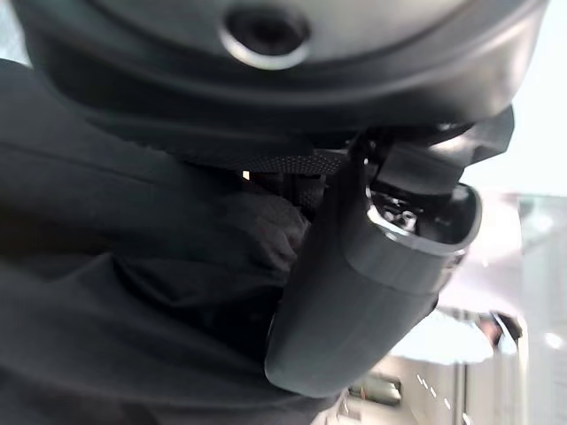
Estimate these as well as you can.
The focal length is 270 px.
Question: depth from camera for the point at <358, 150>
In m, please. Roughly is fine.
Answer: The camera is 0.08 metres from the point at <358, 150>.

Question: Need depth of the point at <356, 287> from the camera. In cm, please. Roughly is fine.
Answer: Around 9 centimetres.

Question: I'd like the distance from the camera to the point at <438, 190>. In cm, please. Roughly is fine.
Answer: Somewhere near 8 centimetres.

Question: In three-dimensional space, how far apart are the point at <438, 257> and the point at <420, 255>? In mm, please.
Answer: Straight line: 5 millimetres.

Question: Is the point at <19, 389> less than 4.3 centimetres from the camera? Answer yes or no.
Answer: No.

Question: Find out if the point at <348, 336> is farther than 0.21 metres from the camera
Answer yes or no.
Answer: No.

